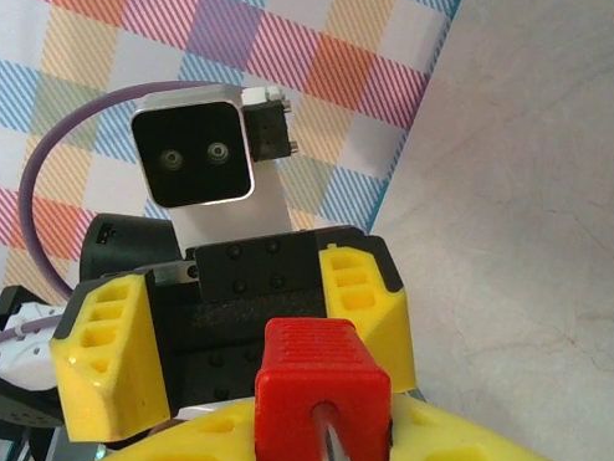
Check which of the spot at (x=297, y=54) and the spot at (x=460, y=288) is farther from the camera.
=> the spot at (x=297, y=54)
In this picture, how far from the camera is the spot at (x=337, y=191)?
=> 78.5 centimeters
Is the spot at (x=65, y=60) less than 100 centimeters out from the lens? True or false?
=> true
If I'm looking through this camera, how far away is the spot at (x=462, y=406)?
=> 44.7 centimeters
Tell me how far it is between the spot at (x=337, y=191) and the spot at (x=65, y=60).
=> 42.9 centimeters
